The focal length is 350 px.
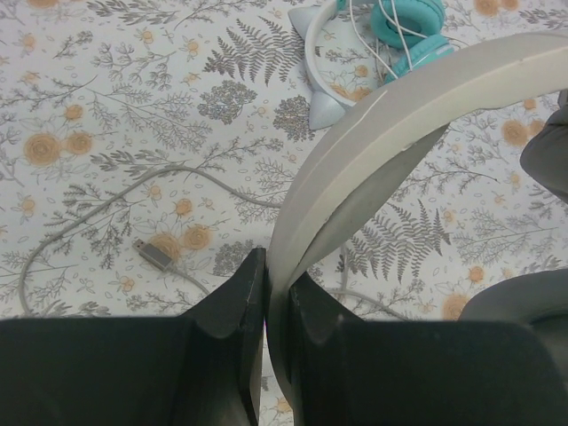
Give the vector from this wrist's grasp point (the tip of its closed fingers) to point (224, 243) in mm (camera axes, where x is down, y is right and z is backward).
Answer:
(14, -60, -259)

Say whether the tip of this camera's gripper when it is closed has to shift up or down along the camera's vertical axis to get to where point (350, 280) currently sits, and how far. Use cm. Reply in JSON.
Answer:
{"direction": "down", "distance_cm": 6.0}

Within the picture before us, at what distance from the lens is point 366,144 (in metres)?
0.088

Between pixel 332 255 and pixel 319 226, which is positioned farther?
pixel 332 255

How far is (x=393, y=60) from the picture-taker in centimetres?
47.7

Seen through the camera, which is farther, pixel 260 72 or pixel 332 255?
pixel 260 72

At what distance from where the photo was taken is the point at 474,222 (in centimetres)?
45.4

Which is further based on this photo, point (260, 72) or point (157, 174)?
point (260, 72)

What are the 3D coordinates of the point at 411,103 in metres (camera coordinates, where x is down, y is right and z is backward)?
(-0.028, 0.033, -0.085)

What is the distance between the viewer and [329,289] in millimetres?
415

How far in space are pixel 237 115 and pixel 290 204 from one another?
13.99 inches

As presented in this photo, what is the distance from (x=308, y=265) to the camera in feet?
0.354

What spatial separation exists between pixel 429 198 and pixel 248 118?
255mm

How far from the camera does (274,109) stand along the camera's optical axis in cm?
44.3

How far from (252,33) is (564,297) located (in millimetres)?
438

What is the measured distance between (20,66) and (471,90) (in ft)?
1.659

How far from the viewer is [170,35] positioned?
1.449ft

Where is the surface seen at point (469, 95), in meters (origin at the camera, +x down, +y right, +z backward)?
(-0.028, 0.045, -0.080)

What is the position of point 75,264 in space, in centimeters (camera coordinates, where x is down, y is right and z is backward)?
(5.3, -22.3, -38.3)

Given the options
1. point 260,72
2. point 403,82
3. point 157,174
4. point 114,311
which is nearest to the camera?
point 403,82

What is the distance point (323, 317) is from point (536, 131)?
1.849 ft

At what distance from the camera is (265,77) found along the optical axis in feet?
1.473

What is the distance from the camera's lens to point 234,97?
0.439m

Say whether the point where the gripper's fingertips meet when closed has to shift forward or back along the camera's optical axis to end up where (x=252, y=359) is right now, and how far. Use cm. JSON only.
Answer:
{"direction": "back", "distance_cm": 6.1}

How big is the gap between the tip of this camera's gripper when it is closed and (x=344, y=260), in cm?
28.7

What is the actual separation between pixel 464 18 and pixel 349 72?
207 millimetres

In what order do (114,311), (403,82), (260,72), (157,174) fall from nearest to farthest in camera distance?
(403,82)
(114,311)
(157,174)
(260,72)
